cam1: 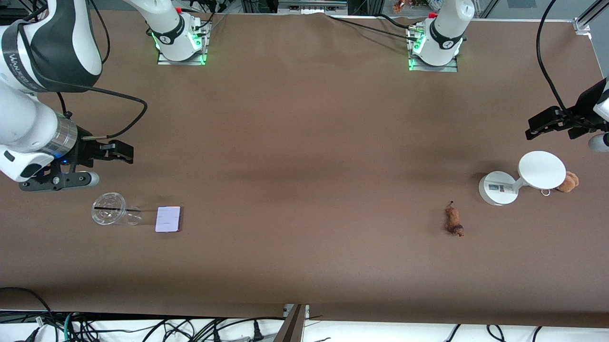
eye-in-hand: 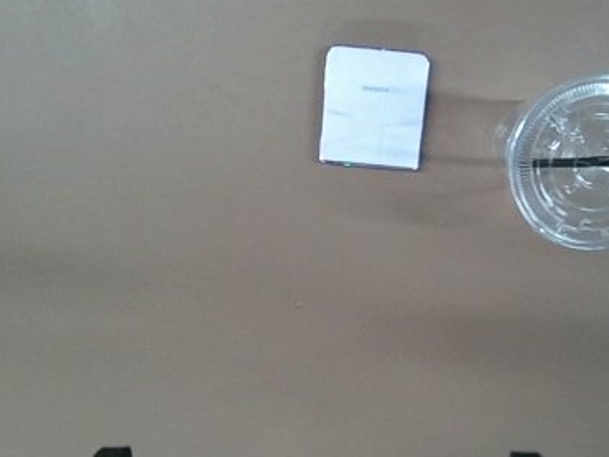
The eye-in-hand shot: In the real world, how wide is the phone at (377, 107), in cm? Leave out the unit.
7.7
